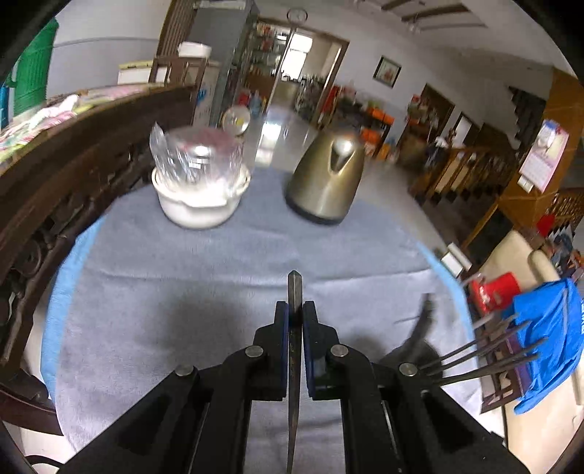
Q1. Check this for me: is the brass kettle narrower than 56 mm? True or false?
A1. False

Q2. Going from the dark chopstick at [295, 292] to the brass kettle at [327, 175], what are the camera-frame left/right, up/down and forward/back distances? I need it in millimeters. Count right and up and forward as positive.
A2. 68, 169, 289

